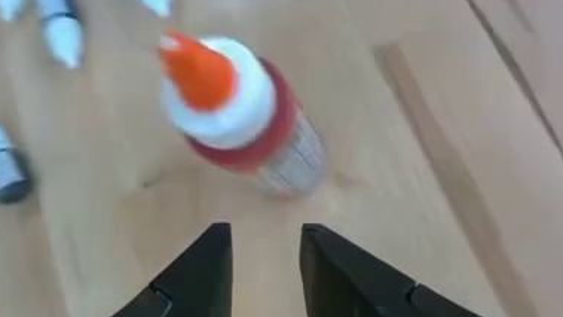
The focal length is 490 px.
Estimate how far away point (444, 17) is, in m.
0.203
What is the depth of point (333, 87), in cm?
21.2
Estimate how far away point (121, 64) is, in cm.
24.9
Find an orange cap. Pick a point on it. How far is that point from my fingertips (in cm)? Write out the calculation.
Where the fingertips would meet: at (276, 250), depth ≈ 10.9 cm
Orange cap: at (199, 70), depth ≈ 11.3 cm
Forward = object depth - fingertip depth = 11.3 - 10.9 = 0.4 cm
Right of the fingertips ≈ -1.7 cm
Down from the fingertips ≈ -4.1 cm
Distance = √(forward² + right² + down²) = √(0.4² + (-1.7)² + (-4.1)²) = 4.5 cm
